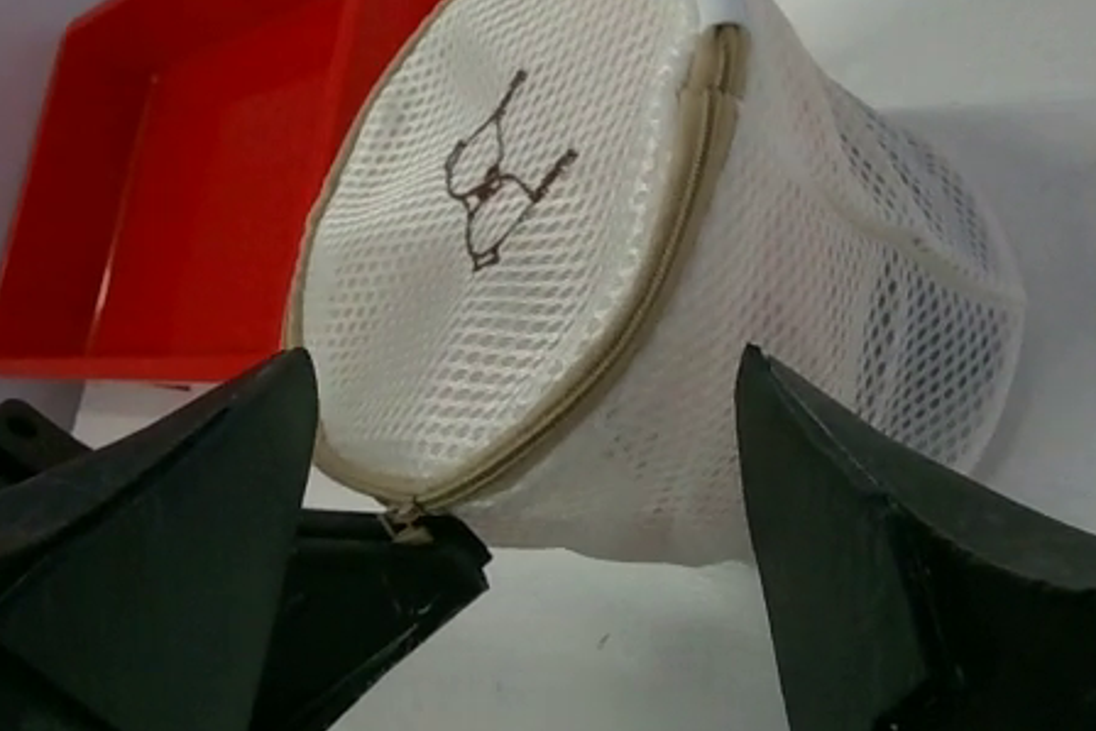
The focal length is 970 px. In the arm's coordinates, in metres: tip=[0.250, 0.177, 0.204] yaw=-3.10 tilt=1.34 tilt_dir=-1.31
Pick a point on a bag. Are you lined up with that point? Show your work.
Bag: pixel (610, 213)
Going straight down, the gripper lands at: (999, 501)
Error right in the picture ≈ -0.014 m
Error up in the picture ≈ 0.045 m
Picture right, in the arm's axes = (cos(yaw), sin(yaw)) = (cos(-3.10), sin(-3.10)) = (-0.999, -0.042)
Picture up, in the arm's axes = (-sin(yaw), cos(yaw)) = (0.042, -0.999)
Move = error right * picture right + error up * picture up = -0.014 * (-0.999, -0.042) + 0.045 * (0.042, -0.999) = (0.016, -0.044) m
Goal = tip + move = (0.250, 0.177) + (0.016, -0.044) = (0.266, 0.133) m
Distance to move = sqrt(0.016^2 + (-0.044)^2) = 0.047 m
Lined up (within 0.02 m)? 0.047 >= 0.02, so no
